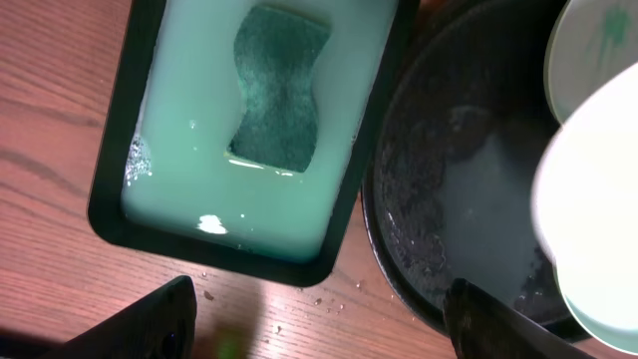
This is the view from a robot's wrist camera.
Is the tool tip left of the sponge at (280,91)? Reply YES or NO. NO
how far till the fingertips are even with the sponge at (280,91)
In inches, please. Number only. 7.0
